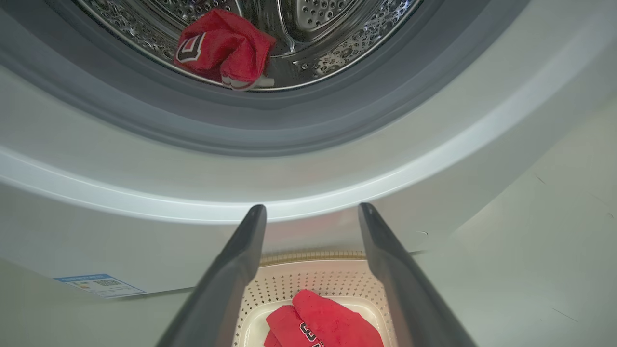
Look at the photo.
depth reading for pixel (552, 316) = 14.5 in
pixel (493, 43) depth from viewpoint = 5.8 in
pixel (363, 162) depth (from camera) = 8.6 in
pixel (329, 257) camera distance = 11.6 in
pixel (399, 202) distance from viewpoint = 9.9 in
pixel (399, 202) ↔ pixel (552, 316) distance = 15.5 in
